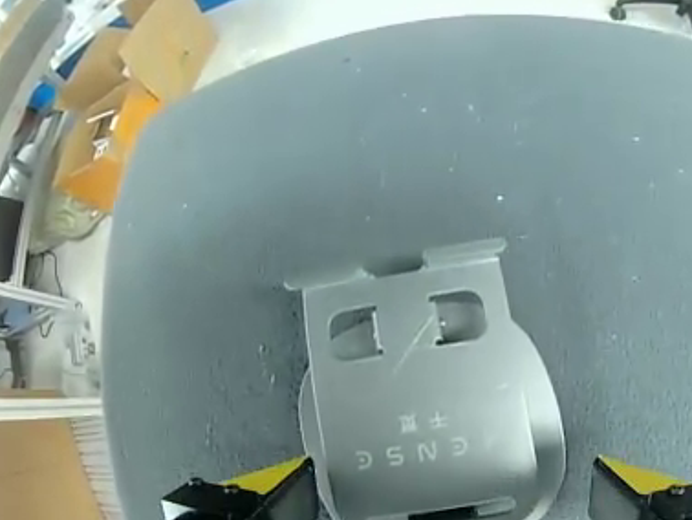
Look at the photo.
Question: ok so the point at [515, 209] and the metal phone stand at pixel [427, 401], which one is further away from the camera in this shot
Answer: The point at [515, 209] is further away.

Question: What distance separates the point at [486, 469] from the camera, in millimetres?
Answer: About 87 millimetres from the camera.

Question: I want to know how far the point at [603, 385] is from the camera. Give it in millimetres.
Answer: Looks like 104 millimetres.

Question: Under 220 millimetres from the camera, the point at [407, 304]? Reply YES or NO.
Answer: YES

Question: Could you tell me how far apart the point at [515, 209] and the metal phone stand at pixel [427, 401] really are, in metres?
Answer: They're about 0.078 metres apart.

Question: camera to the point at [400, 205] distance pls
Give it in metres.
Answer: Estimated at 0.143 metres.

